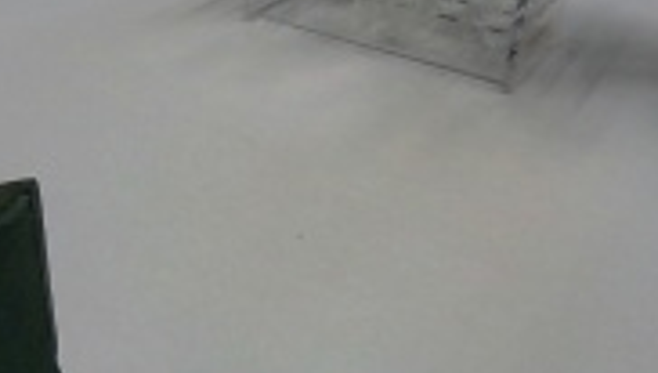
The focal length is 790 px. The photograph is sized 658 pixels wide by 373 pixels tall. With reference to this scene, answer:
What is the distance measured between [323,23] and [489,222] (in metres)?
0.177

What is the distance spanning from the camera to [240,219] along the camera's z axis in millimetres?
281

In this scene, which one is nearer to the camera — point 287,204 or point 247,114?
point 287,204

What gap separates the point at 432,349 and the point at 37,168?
0.546 feet

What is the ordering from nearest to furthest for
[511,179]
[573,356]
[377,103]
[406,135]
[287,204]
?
1. [573,356]
2. [287,204]
3. [511,179]
4. [406,135]
5. [377,103]

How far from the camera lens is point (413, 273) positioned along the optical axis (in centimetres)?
25.9

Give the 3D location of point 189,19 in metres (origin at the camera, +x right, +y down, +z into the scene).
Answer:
(-0.075, -0.090, 0.428)

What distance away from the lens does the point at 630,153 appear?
33.0 centimetres

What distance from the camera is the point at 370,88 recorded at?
370 mm

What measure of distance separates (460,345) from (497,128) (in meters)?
0.136

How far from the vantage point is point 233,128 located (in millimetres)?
332

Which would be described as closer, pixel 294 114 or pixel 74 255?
pixel 74 255

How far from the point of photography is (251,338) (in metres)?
0.233

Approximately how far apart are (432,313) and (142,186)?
119mm

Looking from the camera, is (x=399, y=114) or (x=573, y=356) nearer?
(x=573, y=356)

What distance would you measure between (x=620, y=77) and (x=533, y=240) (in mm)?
158

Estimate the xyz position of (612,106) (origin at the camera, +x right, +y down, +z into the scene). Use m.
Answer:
(0.135, -0.038, 0.366)

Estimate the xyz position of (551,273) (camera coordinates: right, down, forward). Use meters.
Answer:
(0.075, 0.029, 0.262)

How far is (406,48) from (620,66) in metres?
0.114

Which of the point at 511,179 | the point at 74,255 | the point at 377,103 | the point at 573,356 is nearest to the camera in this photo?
the point at 573,356

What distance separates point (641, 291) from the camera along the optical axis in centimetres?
25.6

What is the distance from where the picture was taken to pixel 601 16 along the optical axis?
1.523ft

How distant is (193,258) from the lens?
261 millimetres
